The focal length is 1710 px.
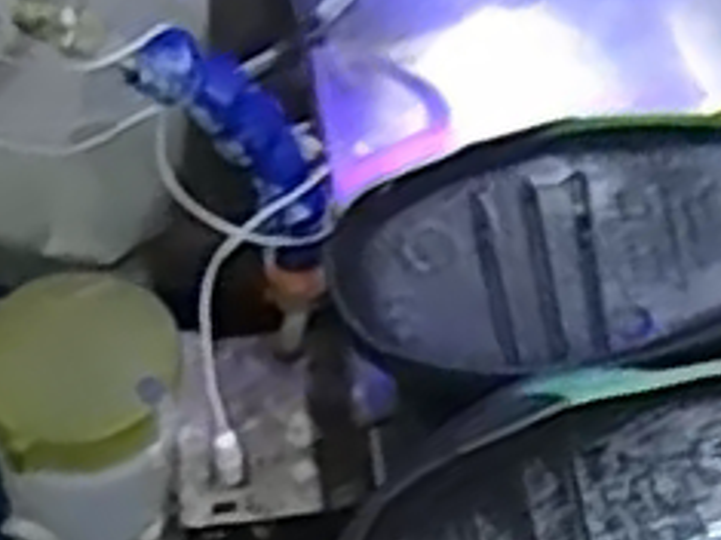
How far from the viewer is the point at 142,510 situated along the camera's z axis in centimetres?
64.9

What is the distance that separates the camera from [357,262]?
562 mm

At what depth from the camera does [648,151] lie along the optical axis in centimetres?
58.9

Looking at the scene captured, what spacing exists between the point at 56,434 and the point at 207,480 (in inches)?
2.65

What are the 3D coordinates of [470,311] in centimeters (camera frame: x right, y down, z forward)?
(3.6, 1.4, 56.0)

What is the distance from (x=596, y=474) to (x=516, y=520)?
28mm

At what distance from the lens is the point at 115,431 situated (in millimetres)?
604

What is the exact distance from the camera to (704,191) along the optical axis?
583 millimetres

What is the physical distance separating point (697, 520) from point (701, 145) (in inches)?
5.38

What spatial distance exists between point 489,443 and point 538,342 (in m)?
0.069

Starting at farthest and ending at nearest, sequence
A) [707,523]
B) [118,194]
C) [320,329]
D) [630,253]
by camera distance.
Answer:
1. [118,194]
2. [320,329]
3. [630,253]
4. [707,523]

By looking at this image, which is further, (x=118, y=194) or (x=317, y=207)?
(x=118, y=194)

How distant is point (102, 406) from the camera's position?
604mm

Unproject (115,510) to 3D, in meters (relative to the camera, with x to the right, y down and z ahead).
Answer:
(-0.091, 0.089, 0.638)

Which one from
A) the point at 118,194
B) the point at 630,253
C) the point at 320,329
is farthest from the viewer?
the point at 118,194

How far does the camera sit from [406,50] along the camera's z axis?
729mm

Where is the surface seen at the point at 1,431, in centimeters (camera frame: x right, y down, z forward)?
(-12.5, 5.6, 60.1)

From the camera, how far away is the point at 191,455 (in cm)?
65.1

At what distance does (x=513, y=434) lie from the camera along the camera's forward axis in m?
0.499

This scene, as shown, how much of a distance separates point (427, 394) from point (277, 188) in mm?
95

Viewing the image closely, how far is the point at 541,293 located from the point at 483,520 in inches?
3.60

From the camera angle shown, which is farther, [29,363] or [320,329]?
[320,329]
